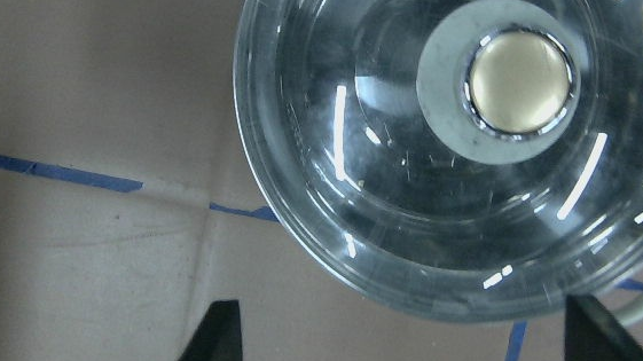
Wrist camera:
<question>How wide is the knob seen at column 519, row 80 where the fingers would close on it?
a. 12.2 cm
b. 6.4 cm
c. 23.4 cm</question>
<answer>b</answer>
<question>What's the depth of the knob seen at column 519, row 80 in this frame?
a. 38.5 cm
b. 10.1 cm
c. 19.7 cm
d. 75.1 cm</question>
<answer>c</answer>
